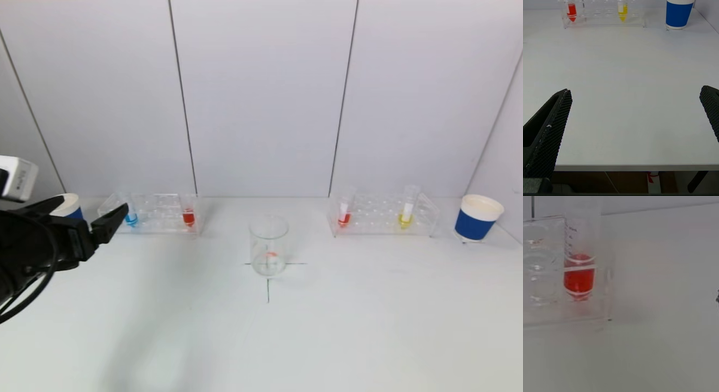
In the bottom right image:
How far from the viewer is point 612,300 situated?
47.3 centimetres

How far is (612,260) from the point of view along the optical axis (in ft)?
1.724

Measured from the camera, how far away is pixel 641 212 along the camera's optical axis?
1.998 feet

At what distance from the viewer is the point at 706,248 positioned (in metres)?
0.560

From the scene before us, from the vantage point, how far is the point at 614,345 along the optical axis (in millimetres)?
428

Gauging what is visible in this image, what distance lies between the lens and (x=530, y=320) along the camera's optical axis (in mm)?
438

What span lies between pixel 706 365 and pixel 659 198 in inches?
10.06

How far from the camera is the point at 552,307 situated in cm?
45.5

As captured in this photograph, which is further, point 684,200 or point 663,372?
point 684,200

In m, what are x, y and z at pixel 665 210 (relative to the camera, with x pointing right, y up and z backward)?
(0.056, 0.111, -0.619)

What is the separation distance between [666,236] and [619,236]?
2.32 inches

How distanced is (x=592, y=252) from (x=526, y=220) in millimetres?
190

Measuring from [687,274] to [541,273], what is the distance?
0.165 m

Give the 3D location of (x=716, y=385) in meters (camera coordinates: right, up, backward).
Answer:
(0.080, -0.080, -0.407)

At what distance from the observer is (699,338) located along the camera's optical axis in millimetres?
449

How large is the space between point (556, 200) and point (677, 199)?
6.40 inches

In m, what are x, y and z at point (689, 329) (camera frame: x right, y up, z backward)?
(0.064, -0.036, -0.456)

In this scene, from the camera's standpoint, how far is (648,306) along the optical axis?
0.475 m

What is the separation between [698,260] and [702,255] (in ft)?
0.044
